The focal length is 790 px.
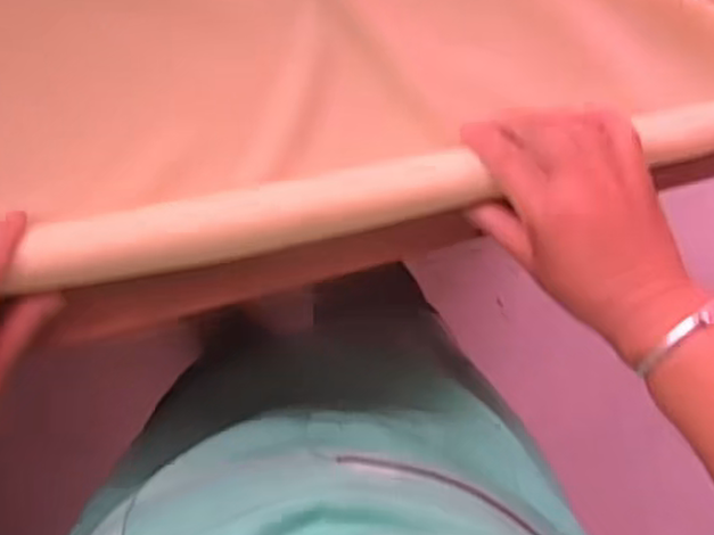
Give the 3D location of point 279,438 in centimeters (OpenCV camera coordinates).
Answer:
(-5.4, 11.3, 53.1)

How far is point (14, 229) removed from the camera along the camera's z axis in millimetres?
429

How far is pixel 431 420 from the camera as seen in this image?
59.0 centimetres

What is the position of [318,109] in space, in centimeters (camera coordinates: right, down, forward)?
(-2.5, -9.6, 46.9)

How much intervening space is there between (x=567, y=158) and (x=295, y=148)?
153mm

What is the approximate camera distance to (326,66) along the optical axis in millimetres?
466

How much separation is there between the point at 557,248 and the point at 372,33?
0.164 metres

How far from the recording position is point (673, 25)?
0.488 meters

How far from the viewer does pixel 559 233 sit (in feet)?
1.395

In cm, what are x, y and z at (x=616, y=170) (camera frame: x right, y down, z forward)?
(13.7, -5.4, 44.5)

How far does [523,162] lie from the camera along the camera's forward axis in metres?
0.441

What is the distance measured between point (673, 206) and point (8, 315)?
1.138m

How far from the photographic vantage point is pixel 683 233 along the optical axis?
1.349 m

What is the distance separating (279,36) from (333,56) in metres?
0.034

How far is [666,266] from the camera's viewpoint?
0.439 meters

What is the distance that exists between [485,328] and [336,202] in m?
0.729

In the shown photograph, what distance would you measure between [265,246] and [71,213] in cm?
12.8

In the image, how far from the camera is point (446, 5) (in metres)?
0.465
